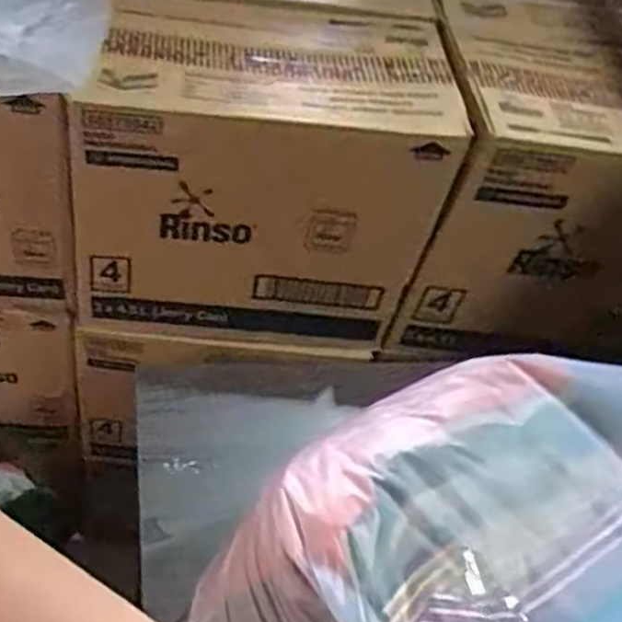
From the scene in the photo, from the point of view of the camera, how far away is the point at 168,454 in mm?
728

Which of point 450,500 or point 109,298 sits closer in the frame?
point 450,500

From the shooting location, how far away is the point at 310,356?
983 millimetres

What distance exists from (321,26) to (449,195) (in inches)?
9.59

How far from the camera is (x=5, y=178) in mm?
737

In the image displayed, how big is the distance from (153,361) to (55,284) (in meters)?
0.17

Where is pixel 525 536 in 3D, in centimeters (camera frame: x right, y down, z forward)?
(11.1, 11.9, 41.2)

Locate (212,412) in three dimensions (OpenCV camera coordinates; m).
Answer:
(-0.105, 0.106, 0.757)

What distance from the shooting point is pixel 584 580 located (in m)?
0.40

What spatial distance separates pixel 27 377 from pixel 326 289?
46.2 cm

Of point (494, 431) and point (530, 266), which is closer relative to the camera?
point (494, 431)

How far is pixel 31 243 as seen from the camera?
2.685 feet

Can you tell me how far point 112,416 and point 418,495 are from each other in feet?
2.41

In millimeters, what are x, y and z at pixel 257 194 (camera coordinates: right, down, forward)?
(-59, -123, 764)

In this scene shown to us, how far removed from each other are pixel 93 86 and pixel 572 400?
0.48 meters

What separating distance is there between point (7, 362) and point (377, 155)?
59.9cm

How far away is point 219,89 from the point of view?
71.2cm

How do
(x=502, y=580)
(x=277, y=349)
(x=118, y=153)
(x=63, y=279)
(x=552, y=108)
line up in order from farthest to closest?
(x=277, y=349)
(x=63, y=279)
(x=552, y=108)
(x=118, y=153)
(x=502, y=580)

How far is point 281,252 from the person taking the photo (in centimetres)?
83.7

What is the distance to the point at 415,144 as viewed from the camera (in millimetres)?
721

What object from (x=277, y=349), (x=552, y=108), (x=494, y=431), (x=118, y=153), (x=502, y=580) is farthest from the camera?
(x=277, y=349)

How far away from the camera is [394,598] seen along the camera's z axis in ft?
1.24

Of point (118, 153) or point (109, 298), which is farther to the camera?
point (109, 298)
